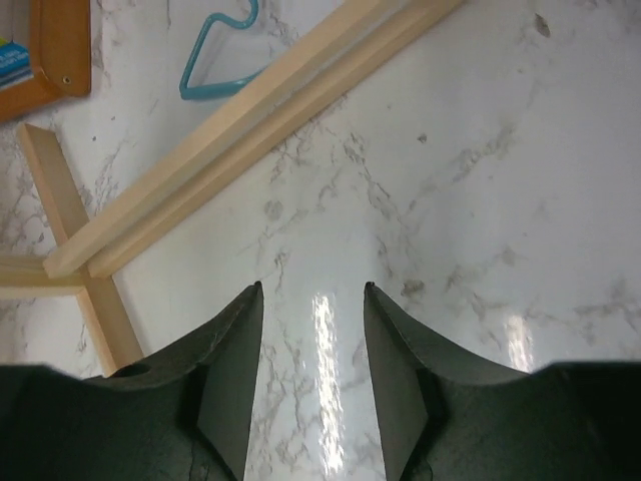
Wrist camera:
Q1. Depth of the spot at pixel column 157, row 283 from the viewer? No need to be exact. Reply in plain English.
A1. From the viewpoint of this photo, the spot at pixel column 157, row 283 is 27 cm away.

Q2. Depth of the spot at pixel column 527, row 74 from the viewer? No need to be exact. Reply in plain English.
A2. From the viewpoint of this photo, the spot at pixel column 527, row 74 is 20 cm away.

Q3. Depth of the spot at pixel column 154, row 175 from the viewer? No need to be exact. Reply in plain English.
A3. From the viewpoint of this photo, the spot at pixel column 154, row 175 is 22 cm away.

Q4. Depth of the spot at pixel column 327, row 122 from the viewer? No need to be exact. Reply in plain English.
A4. From the viewpoint of this photo, the spot at pixel column 327, row 122 is 24 cm away.

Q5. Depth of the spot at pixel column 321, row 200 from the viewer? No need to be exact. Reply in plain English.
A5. From the viewpoint of this photo, the spot at pixel column 321, row 200 is 23 cm away.

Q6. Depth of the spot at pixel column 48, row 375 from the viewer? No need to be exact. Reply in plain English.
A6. From the viewpoint of this photo, the spot at pixel column 48, row 375 is 4 cm away.

